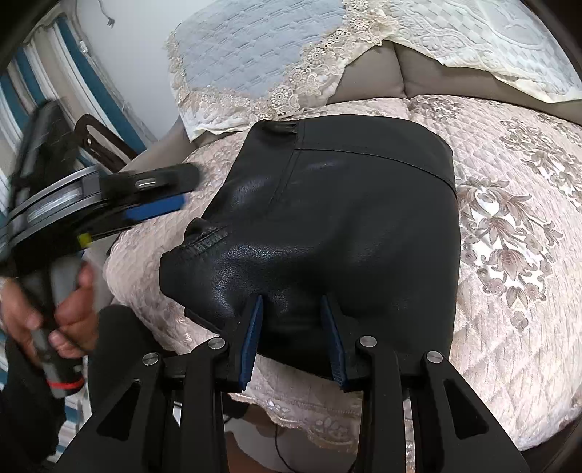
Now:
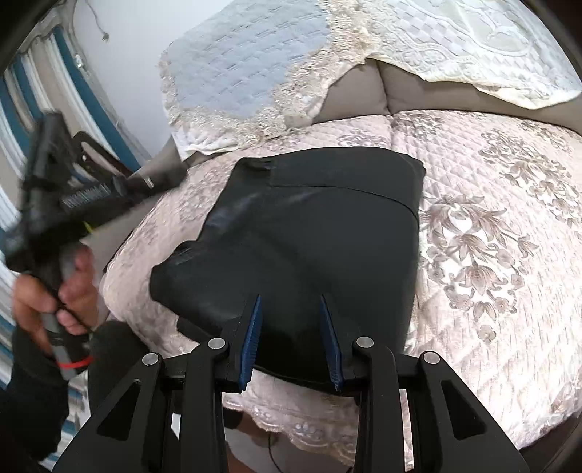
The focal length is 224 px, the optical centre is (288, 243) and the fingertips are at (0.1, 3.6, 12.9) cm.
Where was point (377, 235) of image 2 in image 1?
[413, 207]
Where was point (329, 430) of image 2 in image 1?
[354, 426]
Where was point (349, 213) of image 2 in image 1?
[381, 182]
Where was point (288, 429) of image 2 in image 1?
[306, 425]
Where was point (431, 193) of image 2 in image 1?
[456, 174]
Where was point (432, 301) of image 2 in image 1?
[465, 284]
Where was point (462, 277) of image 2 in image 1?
[494, 261]
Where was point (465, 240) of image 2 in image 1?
[494, 223]
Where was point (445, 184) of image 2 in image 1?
[469, 166]
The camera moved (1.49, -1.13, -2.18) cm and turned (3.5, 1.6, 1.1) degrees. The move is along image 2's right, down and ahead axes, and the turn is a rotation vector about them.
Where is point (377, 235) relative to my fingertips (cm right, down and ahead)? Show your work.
Match in image 1: (413, 207)
Lens distortion: too large to triangulate
Depth by eye ≈ 16.2 cm
Right of the camera ≈ 6.8 cm
Down from the camera ≈ -0.6 cm
Offset = (right, down, depth) - fingertips = (6.8, -0.6, 16.2) - (0.1, 3.6, 12.9) = (6.7, -4.2, 3.3) cm
Between the fingers? no
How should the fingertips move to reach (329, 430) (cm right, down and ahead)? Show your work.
Match in image 1: (354, 426)
Lens distortion: too large to triangulate
Depth by eye ≈ 13.0 cm
Right of the camera ≈ 3.2 cm
Down from the camera ≈ 14.9 cm
Offset = (right, down, depth) - fingertips = (3.2, 14.9, 13.0) - (0.1, 3.6, 12.9) = (3.1, 11.3, 0.1) cm
Between the fingers? no
